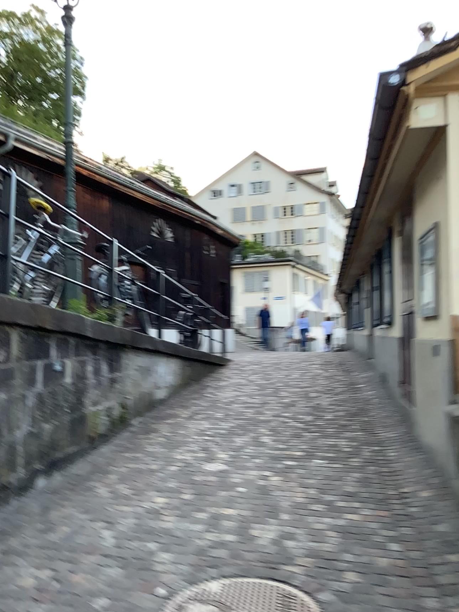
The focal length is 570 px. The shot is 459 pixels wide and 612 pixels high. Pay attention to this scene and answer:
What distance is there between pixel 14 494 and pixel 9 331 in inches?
44.7

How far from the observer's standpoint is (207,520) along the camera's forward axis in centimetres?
352

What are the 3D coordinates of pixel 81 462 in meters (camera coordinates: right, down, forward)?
(-1.23, 1.30, 4.76)

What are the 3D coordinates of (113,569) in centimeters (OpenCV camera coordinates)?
(-59, 135, 291)

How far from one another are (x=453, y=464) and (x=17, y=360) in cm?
300

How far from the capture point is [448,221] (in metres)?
4.14

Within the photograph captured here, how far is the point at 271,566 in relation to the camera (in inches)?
115

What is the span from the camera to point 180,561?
3.00 metres

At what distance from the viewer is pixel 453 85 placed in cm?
403

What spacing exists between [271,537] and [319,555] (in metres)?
0.34

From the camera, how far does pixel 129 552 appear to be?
3092 mm

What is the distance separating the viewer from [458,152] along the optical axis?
400cm

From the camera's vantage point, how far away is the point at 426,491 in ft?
13.0

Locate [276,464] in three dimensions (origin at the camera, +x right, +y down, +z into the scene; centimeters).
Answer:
(39, 131, 470)

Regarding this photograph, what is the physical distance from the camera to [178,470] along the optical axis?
14.9 ft
